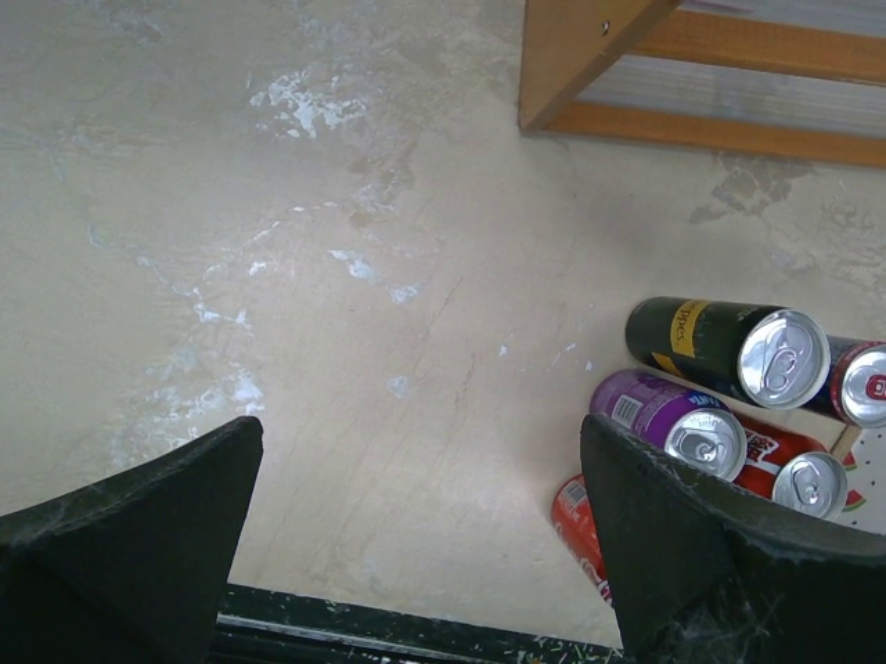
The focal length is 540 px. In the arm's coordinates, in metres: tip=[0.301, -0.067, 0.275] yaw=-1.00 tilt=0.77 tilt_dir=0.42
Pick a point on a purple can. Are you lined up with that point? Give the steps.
Purple can: at (687, 422)
Where the gripper would land if lowered vertically: (386, 346)
Gap right in the picture ~ 0.175 m
Gap up in the picture ~ -0.038 m
Picture right, in the arm's axes = (cos(yaw), sin(yaw)) = (cos(-1.00), sin(-1.00)) = (0.540, -0.841)
Picture up, in the arm's axes = (-sin(yaw), cos(yaw)) = (0.841, 0.540)
Move = gap right * picture right + gap up * picture up = 0.175 * (0.540, -0.841) + (-0.038) * (0.841, 0.540) = (0.063, -0.168) m
New position = tip + move = (0.301, -0.067) + (0.063, -0.168) = (0.364, -0.235) m
Distance to move = sqrt(0.063**2 + (-0.168)**2) = 0.179 m
Lined up (within 0.02 m)? 0.179 >= 0.02, so no
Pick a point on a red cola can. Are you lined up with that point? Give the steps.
Red cola can: at (789, 469)
Where the gripper would land if lowered vertically: (386, 346)
Gap right in the picture ~ 0.245 m
Gap up in the picture ~ -0.070 m
Picture right, in the arm's axes = (cos(yaw), sin(yaw)) = (cos(-1.00), sin(-1.00)) = (0.540, -0.841)
Picture up, in the arm's axes = (-sin(yaw), cos(yaw)) = (0.841, 0.540)
Move = gap right * picture right + gap up * picture up = 0.245 * (0.540, -0.841) + (-0.070) * (0.841, 0.540) = (0.073, -0.244) m
New position = tip + move = (0.301, -0.067) + (0.073, -0.244) = (0.374, -0.311) m
Distance to move = sqrt(0.073**2 + (-0.244)**2) = 0.255 m
Lined up (within 0.02 m)? 0.255 >= 0.02, so no
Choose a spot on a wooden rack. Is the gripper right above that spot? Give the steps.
Wooden rack: at (573, 38)
Where the gripper would land if lowered vertically: (386, 346)
Gap right in the picture ~ 0.096 m
Gap up in the picture ~ 0.176 m
Picture right, in the arm's axes = (cos(yaw), sin(yaw)) = (cos(-1.00), sin(-1.00)) = (0.540, -0.841)
Picture up, in the arm's axes = (-sin(yaw), cos(yaw)) = (0.841, 0.540)
Move = gap right * picture right + gap up * picture up = 0.096 * (0.540, -0.841) + 0.176 * (0.841, 0.540) = (0.200, 0.014) m
New position = tip + move = (0.301, -0.067) + (0.200, 0.014) = (0.501, -0.053) m
Distance to move = sqrt(0.200**2 + 0.014**2) = 0.200 m
Lined up (within 0.02 m)? 0.200 >= 0.02, so no
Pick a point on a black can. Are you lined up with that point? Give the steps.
Black can: at (757, 353)
Where the gripper would land if lowered vertically: (386, 346)
Gap right in the picture ~ 0.193 m
Gap up in the picture ~ 0.007 m
Picture right, in the arm's axes = (cos(yaw), sin(yaw)) = (cos(-1.00), sin(-1.00)) = (0.540, -0.841)
Picture up, in the arm's axes = (-sin(yaw), cos(yaw)) = (0.841, 0.540)
Move = gap right * picture right + gap up * picture up = 0.193 * (0.540, -0.841) + 0.007 * (0.841, 0.540) = (0.110, -0.159) m
New position = tip + move = (0.301, -0.067) + (0.110, -0.159) = (0.411, -0.226) m
Distance to move = sqrt(0.110**2 + (-0.159)**2) = 0.193 m
Lined up (within 0.02 m)? 0.193 >= 0.02, so no
